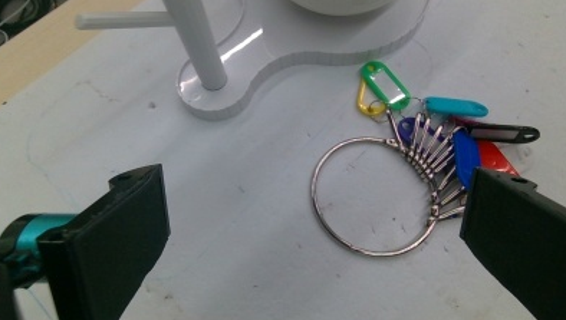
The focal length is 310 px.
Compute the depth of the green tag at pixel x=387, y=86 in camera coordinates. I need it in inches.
about 9.7in
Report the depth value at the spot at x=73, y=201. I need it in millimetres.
about 224mm
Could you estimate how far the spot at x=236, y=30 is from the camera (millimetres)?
about 257mm
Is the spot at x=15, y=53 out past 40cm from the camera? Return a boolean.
false
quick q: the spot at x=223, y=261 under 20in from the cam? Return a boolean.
true
